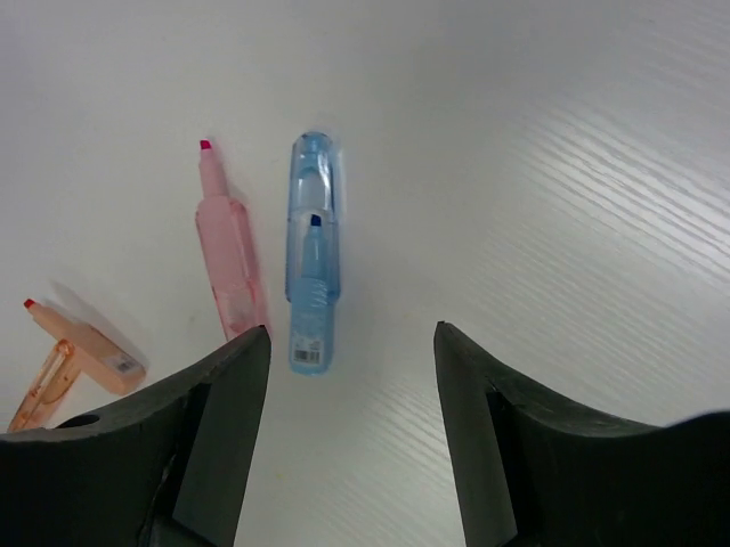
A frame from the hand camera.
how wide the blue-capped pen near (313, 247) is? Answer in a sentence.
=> A gripper closing on the blue-capped pen near (313, 247) needs an opening of about 0.025 m.
